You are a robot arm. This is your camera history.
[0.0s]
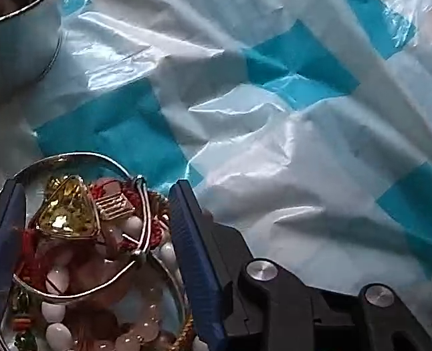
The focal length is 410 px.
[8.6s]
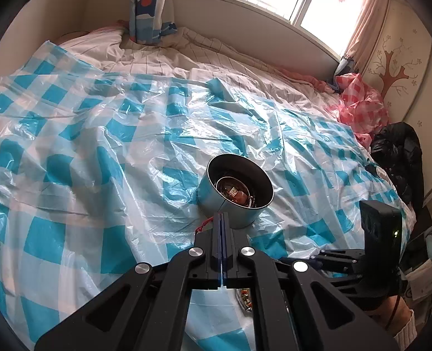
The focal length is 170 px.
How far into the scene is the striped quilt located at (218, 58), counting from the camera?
~0.731 m
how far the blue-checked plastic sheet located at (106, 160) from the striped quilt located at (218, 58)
~0.812 m
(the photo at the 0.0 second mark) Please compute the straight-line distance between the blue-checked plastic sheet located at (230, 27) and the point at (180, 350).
~0.164 m
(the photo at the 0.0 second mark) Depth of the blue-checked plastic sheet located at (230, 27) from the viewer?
~0.216 m
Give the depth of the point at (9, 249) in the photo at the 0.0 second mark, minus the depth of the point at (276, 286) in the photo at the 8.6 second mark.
0.035 m
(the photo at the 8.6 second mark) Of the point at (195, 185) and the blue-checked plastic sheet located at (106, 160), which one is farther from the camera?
The point at (195, 185)
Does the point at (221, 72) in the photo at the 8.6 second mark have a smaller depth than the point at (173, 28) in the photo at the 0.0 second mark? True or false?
False
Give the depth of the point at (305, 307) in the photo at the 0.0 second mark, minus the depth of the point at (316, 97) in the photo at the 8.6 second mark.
-0.839 m
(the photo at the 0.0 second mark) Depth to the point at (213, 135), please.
~0.190 m
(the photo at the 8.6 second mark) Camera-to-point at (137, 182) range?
~0.210 m
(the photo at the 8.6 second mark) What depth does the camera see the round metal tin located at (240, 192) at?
~0.246 m
